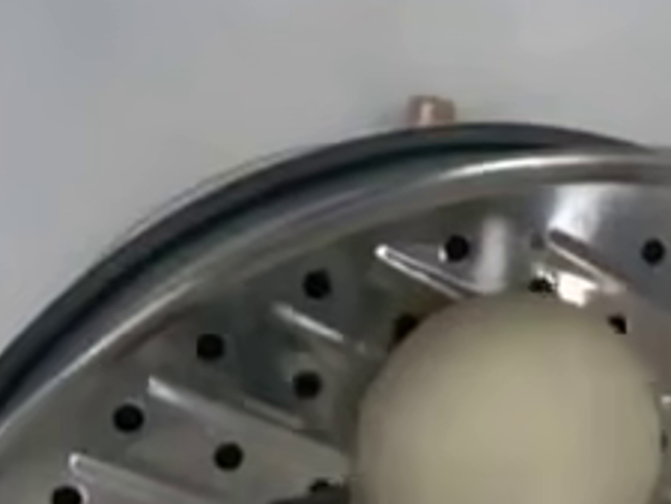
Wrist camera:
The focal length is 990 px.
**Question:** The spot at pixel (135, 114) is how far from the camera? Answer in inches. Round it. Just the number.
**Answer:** 15

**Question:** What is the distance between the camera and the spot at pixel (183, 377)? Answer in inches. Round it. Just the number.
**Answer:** 9

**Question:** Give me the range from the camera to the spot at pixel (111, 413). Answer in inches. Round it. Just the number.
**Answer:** 9

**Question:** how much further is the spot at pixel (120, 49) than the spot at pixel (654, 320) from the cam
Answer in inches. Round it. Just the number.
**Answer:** 5

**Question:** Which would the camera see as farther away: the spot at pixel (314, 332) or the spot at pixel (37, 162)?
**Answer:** spot at pixel (37, 162)

